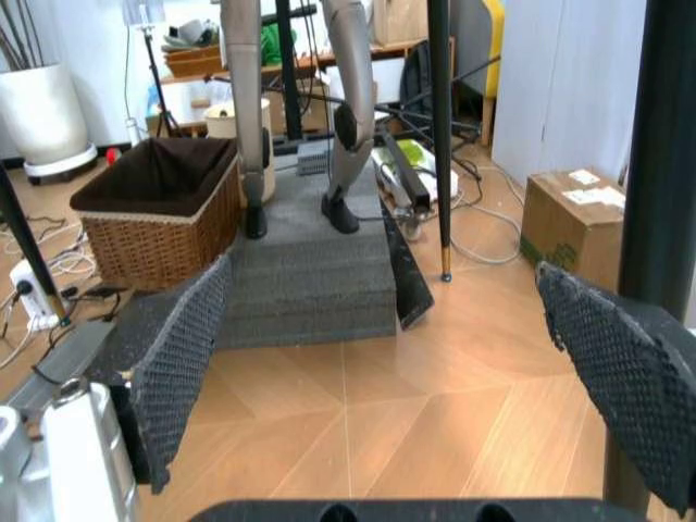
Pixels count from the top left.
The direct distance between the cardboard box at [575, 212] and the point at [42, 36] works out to 3.15 meters.
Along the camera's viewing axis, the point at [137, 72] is 2.41 meters out.
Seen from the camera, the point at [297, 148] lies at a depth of 1.85 meters.
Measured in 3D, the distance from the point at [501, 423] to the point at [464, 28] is 1.87 meters.
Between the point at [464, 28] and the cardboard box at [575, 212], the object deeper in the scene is the point at [464, 28].
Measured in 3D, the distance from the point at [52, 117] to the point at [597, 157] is 2.84 meters.
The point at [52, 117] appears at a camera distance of 2.13 meters.
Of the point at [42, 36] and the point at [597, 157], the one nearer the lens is the point at [597, 157].
